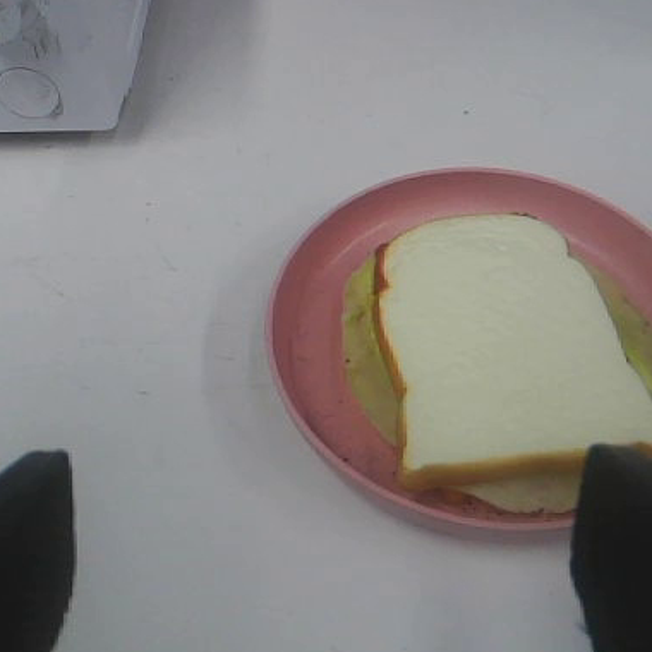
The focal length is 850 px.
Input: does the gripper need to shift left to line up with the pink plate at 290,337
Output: Yep.
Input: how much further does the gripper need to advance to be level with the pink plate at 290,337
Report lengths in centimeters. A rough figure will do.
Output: 29 cm.
